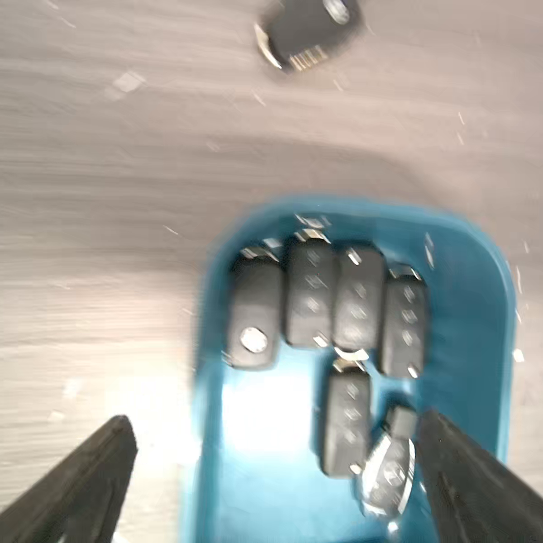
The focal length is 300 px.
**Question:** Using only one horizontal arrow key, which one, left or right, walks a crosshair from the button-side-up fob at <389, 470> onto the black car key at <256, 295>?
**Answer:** Left.

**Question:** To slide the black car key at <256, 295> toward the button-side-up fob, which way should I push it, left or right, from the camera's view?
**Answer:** Right.

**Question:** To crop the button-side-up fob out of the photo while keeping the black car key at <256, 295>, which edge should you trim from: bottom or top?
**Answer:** Bottom.

